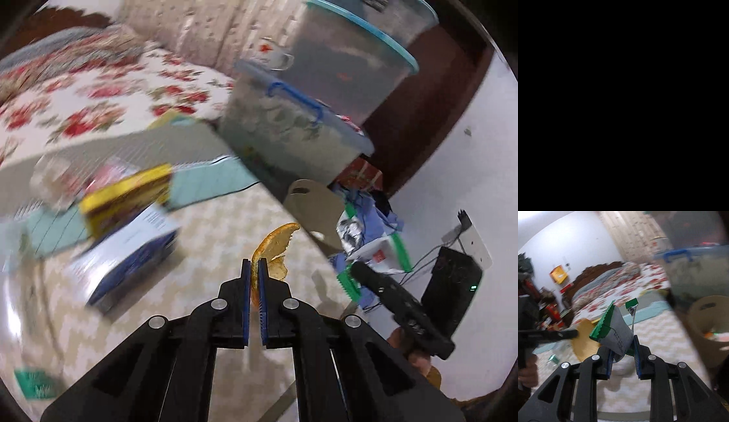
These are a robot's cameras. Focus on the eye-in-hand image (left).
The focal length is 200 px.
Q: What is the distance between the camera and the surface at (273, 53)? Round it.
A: 39 centimetres.
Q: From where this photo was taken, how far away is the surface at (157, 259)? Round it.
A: 18 centimetres.
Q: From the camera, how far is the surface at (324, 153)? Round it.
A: 49 centimetres.
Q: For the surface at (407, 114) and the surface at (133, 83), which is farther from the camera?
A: The surface at (407, 114).
